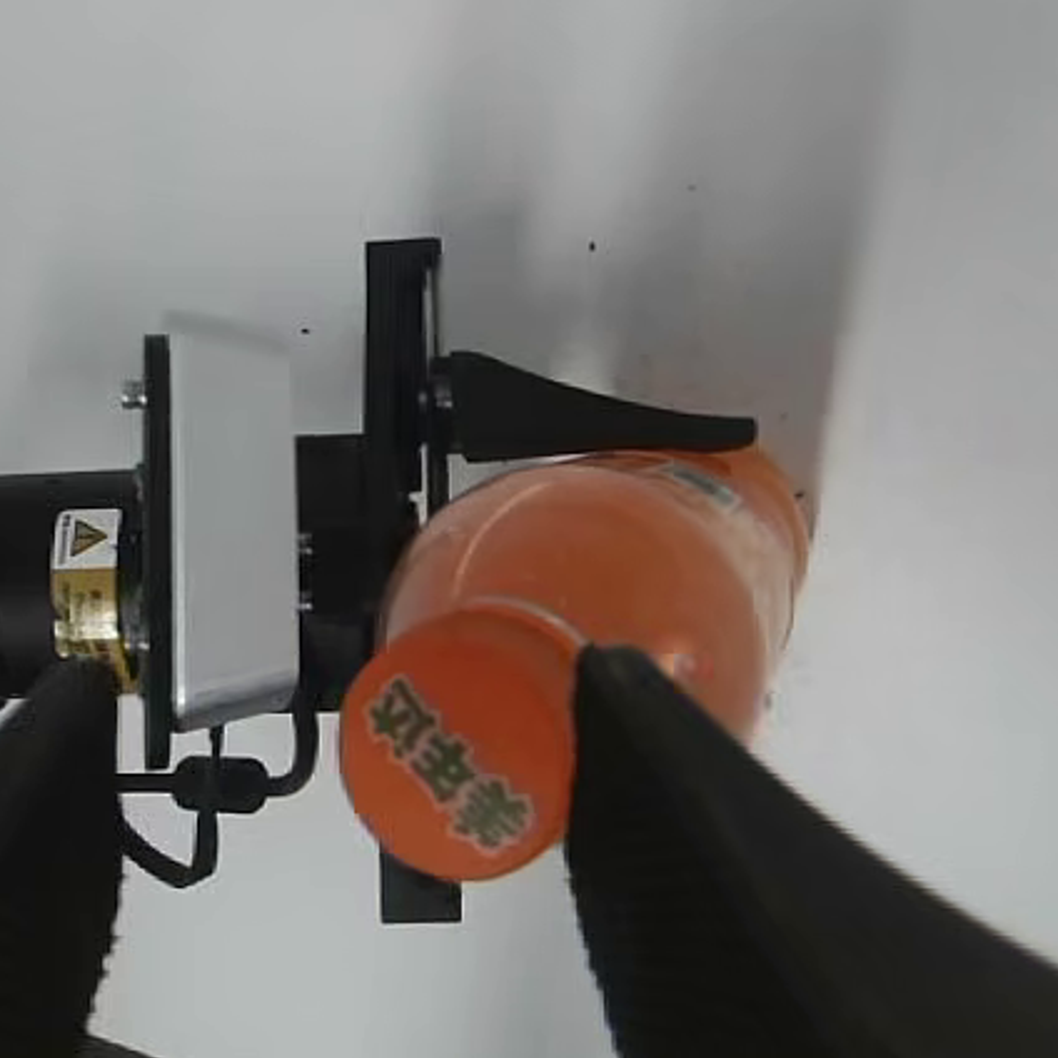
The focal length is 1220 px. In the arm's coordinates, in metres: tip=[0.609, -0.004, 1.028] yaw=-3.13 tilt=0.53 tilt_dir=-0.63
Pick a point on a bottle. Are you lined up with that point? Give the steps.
Bottle: pixel (657, 560)
Spot straight below the gripper: (430, 686)
Offset right in the picture ≈ 0.019 m
Offset up in the picture ≈ 0.010 m
Picture right, in the arm's axes = (cos(yaw), sin(yaw)) = (cos(-3.13), sin(-3.13)) = (-1.000, -0.012)
Picture up, in the arm's axes = (-sin(yaw), cos(yaw)) = (0.012, -1.000)
Move = offset right · picture right + offset up · picture up = 0.019 · (-1.000, -0.012) + 0.010 · (0.012, -1.000) = (-0.019, -0.010) m
New position = tip + move = (0.609, -0.004) + (-0.019, -0.010) = (0.590, -0.014) m
Distance to move = √((-0.019)² + (-0.010)²) = 0.021 m
Lined up (within 0.02 m)? 0.021 ≥ 0.02, so no
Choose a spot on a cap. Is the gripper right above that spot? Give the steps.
Cap: pixel (462, 734)
Spot straight below the gripper: (430, 686)
Offset right in the picture ≈ 0.005 m
Offset up in the picture ≈ -0.004 m
Picture right, in the arm's axes = (cos(yaw), sin(yaw)) = (cos(-3.13), sin(-3.13)) = (-1.000, -0.012)
Picture up, in the arm's axes = (-sin(yaw), cos(yaw)) = (0.012, -1.000)
Move = offset right · picture right + offset up · picture up = 0.005 · (-1.000, -0.012) + (-0.004) · (0.012, -1.000) = (-0.005, 0.004) m
New position = tip + move = (0.609, -0.004) + (-0.005, 0.004) = (0.604, 0.000) m
Distance to move = √((-0.005)² + 0.004²) = 0.006 m
Lined up (within 0.02 m)? 0.006 < 0.02, so yes
